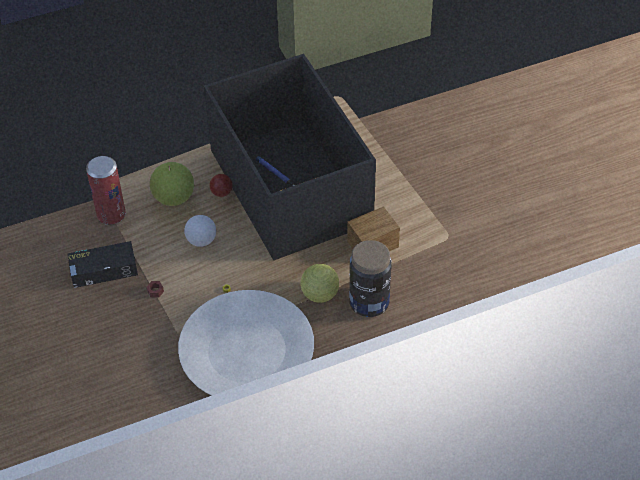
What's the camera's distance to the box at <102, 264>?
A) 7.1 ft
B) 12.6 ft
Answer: A) 7.1 ft
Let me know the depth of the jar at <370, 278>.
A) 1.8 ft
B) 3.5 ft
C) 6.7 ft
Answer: C) 6.7 ft
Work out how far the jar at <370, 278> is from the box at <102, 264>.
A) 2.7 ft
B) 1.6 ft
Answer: B) 1.6 ft
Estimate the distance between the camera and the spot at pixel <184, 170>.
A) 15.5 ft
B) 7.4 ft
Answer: B) 7.4 ft
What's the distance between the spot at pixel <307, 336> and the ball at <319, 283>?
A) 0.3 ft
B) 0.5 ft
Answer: A) 0.3 ft
